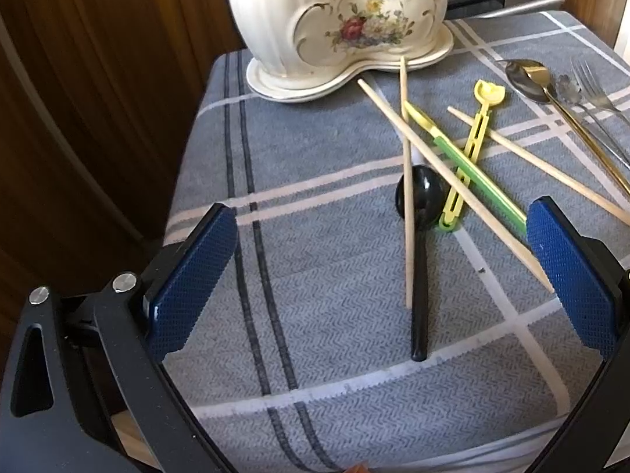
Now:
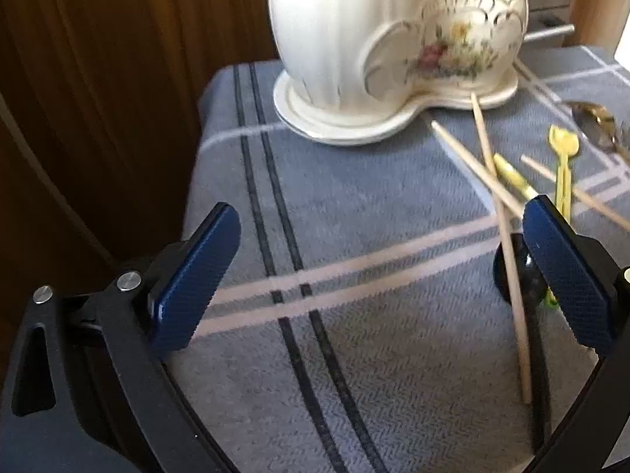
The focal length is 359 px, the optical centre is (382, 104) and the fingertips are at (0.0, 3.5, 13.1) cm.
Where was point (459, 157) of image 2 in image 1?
[380, 107]
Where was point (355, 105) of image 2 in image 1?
[298, 71]
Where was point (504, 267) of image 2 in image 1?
[403, 193]
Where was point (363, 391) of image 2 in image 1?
[278, 279]
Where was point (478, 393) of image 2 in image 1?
[368, 293]
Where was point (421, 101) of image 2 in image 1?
[357, 66]
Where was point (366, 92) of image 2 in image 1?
[301, 60]
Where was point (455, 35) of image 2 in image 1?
[370, 9]
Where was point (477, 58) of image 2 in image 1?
[395, 26]
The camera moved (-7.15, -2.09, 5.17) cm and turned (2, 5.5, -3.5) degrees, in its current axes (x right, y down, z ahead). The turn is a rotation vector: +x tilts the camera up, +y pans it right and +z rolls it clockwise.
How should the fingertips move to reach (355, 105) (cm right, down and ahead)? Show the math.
In image 1: (298, 71)
Lens distortion: small
Without the rotation = (298, 71) rotated by (-2, -5.5, 3.5) degrees = (263, 77)
Disparity in x = 263 − 355 = -92 px
Pixels from centre = 263 − 382 = -119 px
Depth = (focal length × move right − pixels from centre × move ahead) ÷ disparity = (359 × (-7.15) − (-119) × 5.17) ÷ (-92) = (-2566.85 − (-615.23)) ÷ (-92) = -1951.62 ÷ (-92) = 21.2 cm
Right of the camera = (x − centre x) × depth ÷ focal length = (355 − 382) × 21.2 ÷ 359 = -1.6 cm
Down from the camera = (y − centre y) × depth ÷ focal length = (105 − 104) × 21.2 ÷ 359 = 0.1 cm
Offset = (right, down, depth) − fingertips = (-1.6, 0.1, 21.2) − (0.0, 3.5, 13.1) = (-1.6, -3.4, 8.1) cm
Between the fingers? no
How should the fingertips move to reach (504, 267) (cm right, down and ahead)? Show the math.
In image 1: (403, 193)
Lens distortion: too large to triangulate
Depth ≈ 15.8 cm
Right of the camera ≈ 6.1 cm
Down from the camera ≈ 8.1 cm
Offset = (right, down, depth) − fingertips = (6.1, 8.1, 15.8) − (0.0, 3.5, 13.1) = (6.1, 4.6, 2.7) cm
Between the fingers? no
